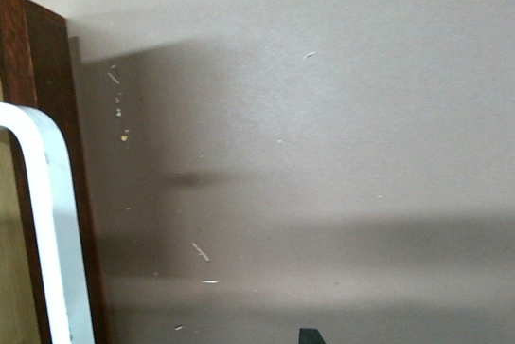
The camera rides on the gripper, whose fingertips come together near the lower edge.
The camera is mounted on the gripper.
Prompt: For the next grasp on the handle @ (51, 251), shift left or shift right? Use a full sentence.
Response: Aligning the TCP with the handle @ (51, 251) requires a shift to the left.

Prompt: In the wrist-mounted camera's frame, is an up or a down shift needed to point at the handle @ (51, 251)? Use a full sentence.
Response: Judging by the wrist camera, the tool tip reaches alignment with the handle @ (51, 251) by moving up.

